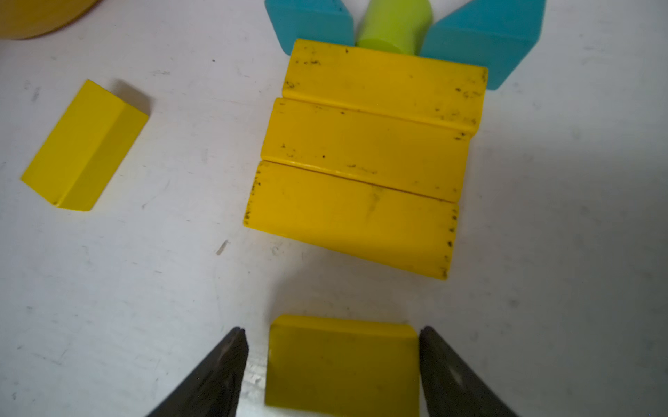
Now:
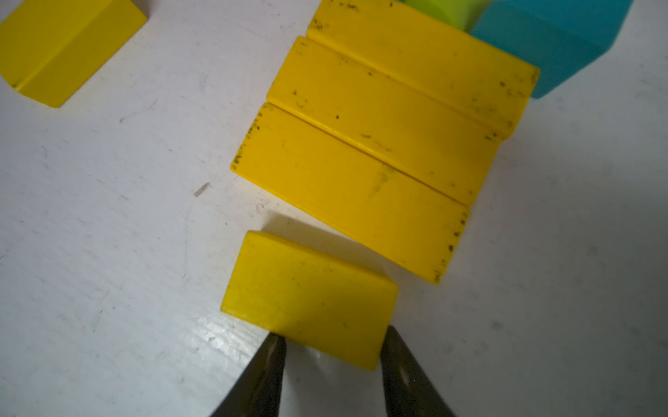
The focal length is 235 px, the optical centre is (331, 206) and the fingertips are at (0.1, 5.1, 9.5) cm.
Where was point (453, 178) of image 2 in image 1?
[436, 181]
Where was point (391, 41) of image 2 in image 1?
[354, 81]
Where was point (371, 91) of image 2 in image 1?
[347, 127]
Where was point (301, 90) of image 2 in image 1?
[288, 142]
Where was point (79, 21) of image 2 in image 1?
[97, 136]
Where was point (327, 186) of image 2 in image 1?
[329, 218]
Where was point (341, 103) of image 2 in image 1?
[324, 144]
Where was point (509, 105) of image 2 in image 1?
[468, 106]
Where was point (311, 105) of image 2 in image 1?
[299, 152]
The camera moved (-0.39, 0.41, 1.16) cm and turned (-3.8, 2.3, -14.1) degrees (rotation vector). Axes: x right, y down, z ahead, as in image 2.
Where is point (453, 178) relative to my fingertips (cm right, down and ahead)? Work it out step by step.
Match in image 1: (436, 181)
Lens distortion: small
Corrected for the turn = (436, 181) rotated by (3.8, -2.3, 14.1) degrees = (430, 191)
Parallax in x = 430 - 453 = -23 px
Pixels from centre = 430 - 331 = 99 px
Depth = (focal length * move right - pixels from centre * move ahead) / parallax = (235 * (-0.39) - 99 * 1.16) / (-23) = (-91.65 - 114.84) / (-23) = -206.49 / (-23) = 9.0 cm
Right of the camera = (x - centre x) * depth / focal length = (453 - 331) * 9.0 / 235 = 4.7 cm
Down from the camera = (y - centre y) * depth / focal length = (178 - 206) * 9.0 / 235 = -1.1 cm
Offset = (right, down, depth) - fingertips = (4.7, -1.1, 9.0) - (0.1, 5.1, 9.5) = (4.6, -6.2, -0.5) cm
Between the fingers? no
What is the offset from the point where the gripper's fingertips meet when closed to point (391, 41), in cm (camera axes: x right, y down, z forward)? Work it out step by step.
Match in image 1: (354, 81)
Lens distortion: small
Corrected for the turn = (354, 81) rotated by (3.8, -2.3, 14.1) degrees = (378, 70)
Parallax in y = 70 - 41 = 29 px
Pixels from centre = 70 - 206 = -136 px
Depth = (focal length * move down - pixels from centre * move ahead) / parallax = (235 * 0.41 - (-136) * 1.16) / 29 = (96.35 - (-157.76)) / 29 = 254.11 / 29 = 8.8 cm
Right of the camera ≈ 2.3 cm
Down from the camera ≈ -5.8 cm
Offset = (right, down, depth) - fingertips = (2.3, -5.8, 8.8) - (0.1, 5.1, 9.5) = (2.2, -10.9, -0.7) cm
Between the fingers? no
